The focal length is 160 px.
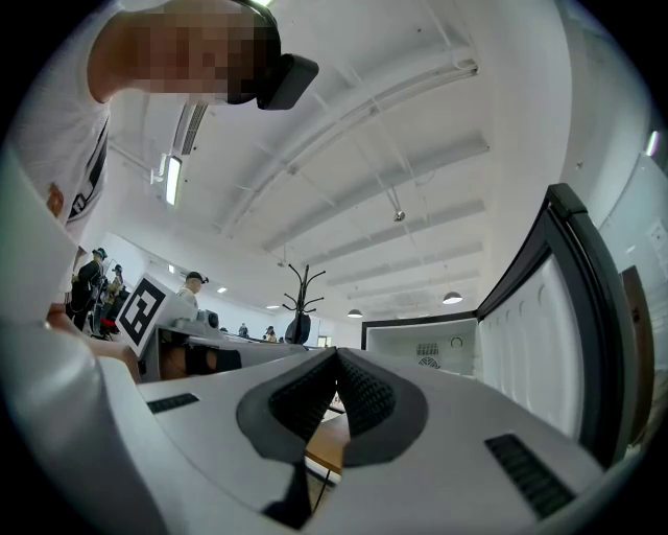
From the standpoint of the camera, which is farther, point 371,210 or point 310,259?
point 310,259

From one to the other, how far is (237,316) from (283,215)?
510.7 cm

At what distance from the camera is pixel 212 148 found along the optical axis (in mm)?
2098

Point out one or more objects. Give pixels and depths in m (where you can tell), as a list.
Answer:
- door (548, 346)
- coat stand (302, 294): 1.493 m

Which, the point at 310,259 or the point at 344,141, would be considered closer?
the point at 344,141

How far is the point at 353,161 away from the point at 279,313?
653.9 centimetres

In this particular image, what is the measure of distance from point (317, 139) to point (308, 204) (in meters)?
1.494

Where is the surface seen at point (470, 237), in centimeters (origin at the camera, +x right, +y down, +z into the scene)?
(353.3, -75.3, 337.2)

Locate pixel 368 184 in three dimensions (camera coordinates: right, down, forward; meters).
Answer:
(0.651, -1.604, 2.849)

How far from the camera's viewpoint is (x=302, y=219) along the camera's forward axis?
3.856 meters

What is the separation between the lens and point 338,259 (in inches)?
196.49

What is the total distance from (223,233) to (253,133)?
116.43 inches

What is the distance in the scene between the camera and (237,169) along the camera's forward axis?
8.387ft

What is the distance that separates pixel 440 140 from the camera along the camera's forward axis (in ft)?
6.134

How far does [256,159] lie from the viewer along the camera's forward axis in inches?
94.26

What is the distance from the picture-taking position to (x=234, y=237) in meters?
4.238

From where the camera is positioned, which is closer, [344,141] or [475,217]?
[344,141]

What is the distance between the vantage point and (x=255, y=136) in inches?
79.60
